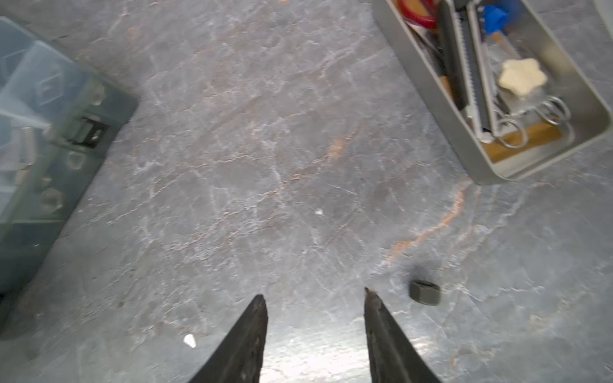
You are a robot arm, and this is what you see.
Suppose the picture is rotated 270 degrees clockwise. Is the black hex nut @ [424, 291] then in the bottom or top half?
top

If I flick the narrow metal tool tray @ [528, 35] sideways toward whichever left-or-right border of the image is farthest, does it go left or right?
left

